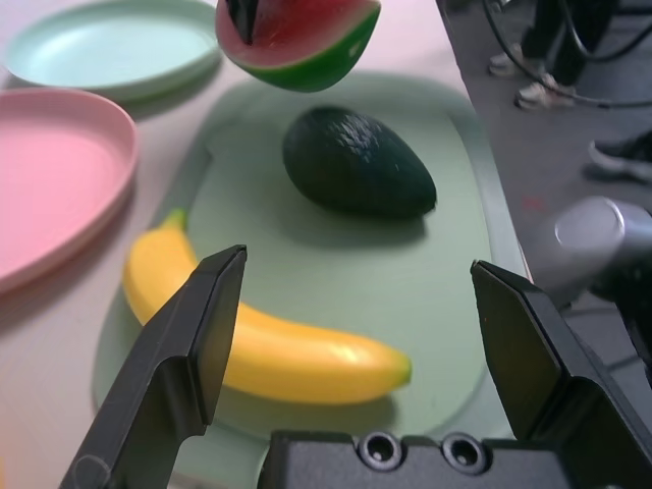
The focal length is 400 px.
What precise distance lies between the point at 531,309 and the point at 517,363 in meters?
0.013

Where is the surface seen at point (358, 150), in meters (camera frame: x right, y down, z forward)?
(0.017, -0.051, 0.215)

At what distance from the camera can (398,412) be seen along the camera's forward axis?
18.0 centimetres

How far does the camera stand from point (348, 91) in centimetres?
35.8

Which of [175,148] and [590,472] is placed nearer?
[590,472]

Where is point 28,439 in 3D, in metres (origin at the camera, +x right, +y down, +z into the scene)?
(-0.133, 0.087, 0.180)

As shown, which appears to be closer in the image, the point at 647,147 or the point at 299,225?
the point at 299,225

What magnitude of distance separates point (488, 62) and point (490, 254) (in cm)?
177.3

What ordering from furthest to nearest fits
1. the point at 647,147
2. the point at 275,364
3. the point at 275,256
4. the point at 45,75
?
the point at 647,147, the point at 45,75, the point at 275,256, the point at 275,364

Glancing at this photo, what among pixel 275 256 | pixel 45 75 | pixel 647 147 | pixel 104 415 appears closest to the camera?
pixel 104 415

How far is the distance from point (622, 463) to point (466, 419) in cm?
11.4

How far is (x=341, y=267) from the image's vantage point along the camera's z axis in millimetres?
235

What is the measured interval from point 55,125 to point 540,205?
122.1cm

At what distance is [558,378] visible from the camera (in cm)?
7.8

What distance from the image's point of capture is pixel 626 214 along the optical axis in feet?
1.431

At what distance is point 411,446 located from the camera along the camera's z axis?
0.198 feet

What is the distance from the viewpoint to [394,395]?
18.4cm

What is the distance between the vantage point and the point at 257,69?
259mm

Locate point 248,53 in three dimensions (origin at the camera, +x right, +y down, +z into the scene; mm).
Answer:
(-50, -125, 259)

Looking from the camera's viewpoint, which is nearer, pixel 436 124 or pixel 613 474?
pixel 613 474

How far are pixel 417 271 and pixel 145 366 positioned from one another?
7.01 inches

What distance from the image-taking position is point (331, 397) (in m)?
0.152

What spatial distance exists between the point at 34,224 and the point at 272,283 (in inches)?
6.36
